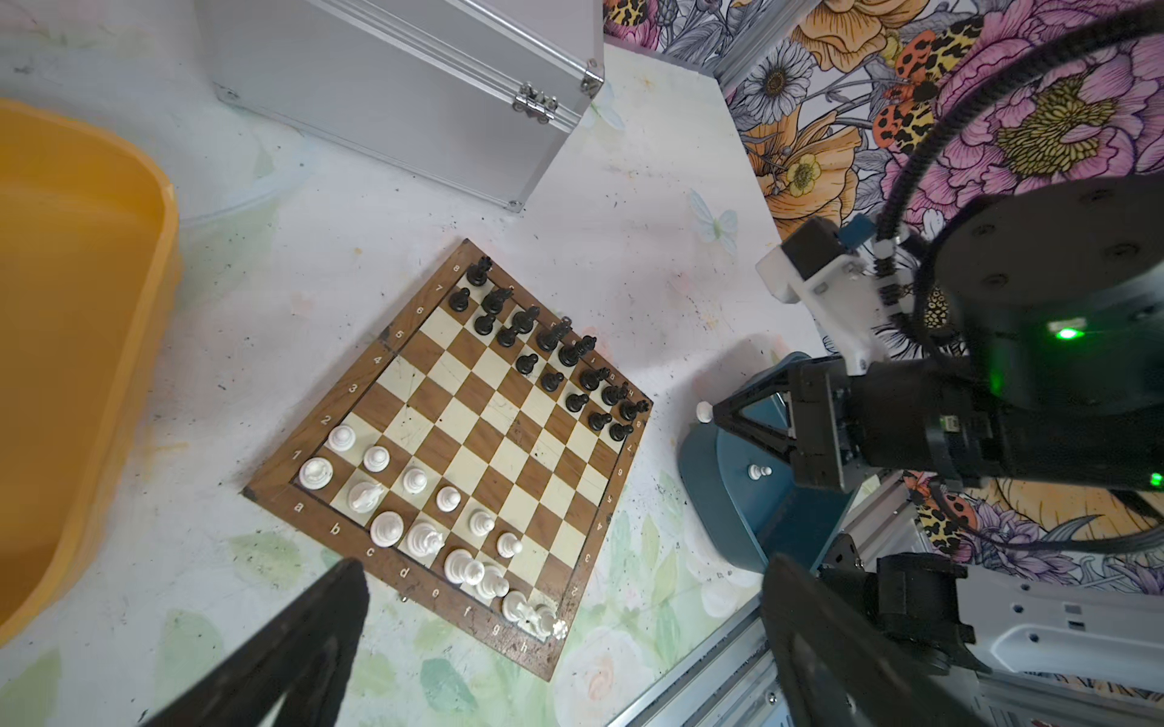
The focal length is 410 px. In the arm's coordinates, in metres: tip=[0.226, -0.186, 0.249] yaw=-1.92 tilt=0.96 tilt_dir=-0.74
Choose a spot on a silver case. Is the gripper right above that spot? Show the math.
Silver case: at (426, 82)
Going straight down, the gripper lands at: (404, 552)
Offset right in the image ≈ -0.041 m, after correcting for the viewing angle (in raw pixels, the point is right of the landing spot)
Offset up in the image ≈ 0.293 m
Image right, in the arm's axes = (cos(yaw), sin(yaw)) = (cos(-1.92), sin(-1.92)) = (-0.342, -0.940)
Image up, in the arm's axes = (-sin(yaw), cos(yaw)) = (0.940, -0.342)
Move = offset right × image right + offset up × image up = -0.041 × (-0.342, -0.940) + 0.293 × (0.940, -0.342) = (0.289, -0.062) m
Goal = tip + move = (0.226, -0.186) + (0.289, -0.062) = (0.515, -0.248) m
Distance to move = √(0.289² + (-0.062)²) = 0.296 m
Lined up (within 0.02 m)? 0.296 ≥ 0.02, so no
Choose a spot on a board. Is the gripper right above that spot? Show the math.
Board: at (434, 397)
Going straight down, the gripper lands at: (404, 552)
Offset right in the image ≈ 0.007 m
Offset up in the image ≈ 0.100 m
Image right, in the arm's axes = (cos(yaw), sin(yaw)) = (cos(-1.92), sin(-1.92)) = (-0.342, -0.940)
Image up, in the arm's axes = (-sin(yaw), cos(yaw)) = (0.940, -0.342)
Move = offset right × image right + offset up × image up = 0.007 × (-0.342, -0.940) + 0.100 × (0.940, -0.342) = (0.092, -0.041) m
Goal = tip + move = (0.226, -0.186) + (0.092, -0.041) = (0.318, -0.227) m
Distance to move = √(0.092² + (-0.041)²) = 0.101 m
Lined up (within 0.02 m)? 0.101 ≥ 0.02, so no
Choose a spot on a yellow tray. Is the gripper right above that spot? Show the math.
Yellow tray: at (91, 268)
Going straight down, the gripper lands at: (404, 552)
Offset right in the image ≈ -0.200 m
Offset up in the image ≈ 0.148 m
Image right, in the arm's axes = (cos(yaw), sin(yaw)) = (cos(-1.92), sin(-1.92)) = (-0.342, -0.940)
Image up, in the arm's axes = (-sin(yaw), cos(yaw)) = (0.940, -0.342)
Move = offset right × image right + offset up × image up = -0.200 × (-0.342, -0.940) + 0.148 × (0.940, -0.342) = (0.208, 0.137) m
Goal = tip + move = (0.226, -0.186) + (0.208, 0.137) = (0.434, -0.049) m
Distance to move = √(0.208² + 0.137²) = 0.249 m
Lined up (within 0.02 m)? 0.249 ≥ 0.02, so no
